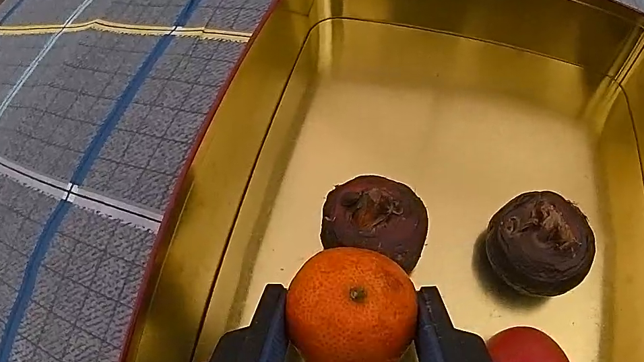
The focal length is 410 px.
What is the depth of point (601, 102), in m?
0.183
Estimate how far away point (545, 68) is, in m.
0.191
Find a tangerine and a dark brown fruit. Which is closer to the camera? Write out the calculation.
Tangerine: pixel (352, 305), depth ≈ 10.2 cm
Dark brown fruit: pixel (539, 239), depth ≈ 12.5 cm
Comparison: 10.2 < 12.5
Closer to the camera: tangerine
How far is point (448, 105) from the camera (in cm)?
18.1
